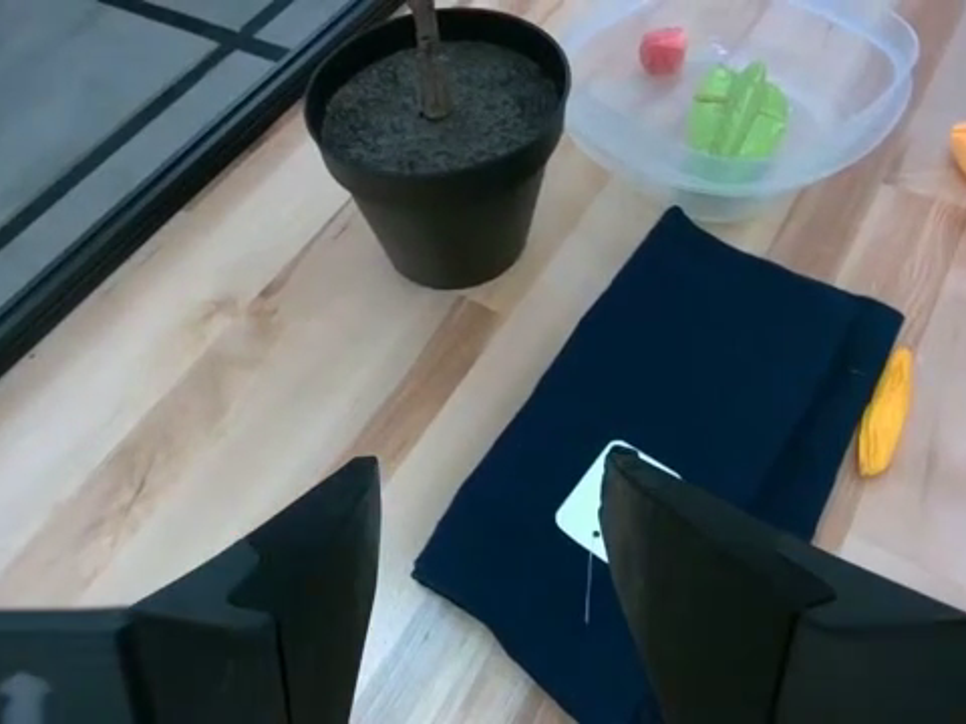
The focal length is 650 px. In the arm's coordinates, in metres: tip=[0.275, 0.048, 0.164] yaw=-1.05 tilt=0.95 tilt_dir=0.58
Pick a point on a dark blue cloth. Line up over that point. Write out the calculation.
Dark blue cloth: pixel (715, 369)
Going straight down, the gripper lands at: (490, 672)
Error right in the image ≈ 0.110 m
Error up in the image ≈ 0.124 m
Image right, in the arm's axes = (cos(yaw), sin(yaw)) = (cos(-1.05), sin(-1.05)) = (0.498, -0.867)
Image up, in the arm's axes = (-sin(yaw), cos(yaw)) = (0.867, 0.498)
Move = error right × image right + error up × image up = 0.110 × (0.498, -0.867) + 0.124 × (0.867, 0.498) = (0.162, -0.034) m
Goal = tip + move = (0.275, 0.048) + (0.162, -0.034) = (0.437, 0.014) m
Length of the move = √(0.162² + (-0.034)²) = 0.166 m
Lined up before moving (within 0.02 m)? 0.166 ≥ 0.02, so no
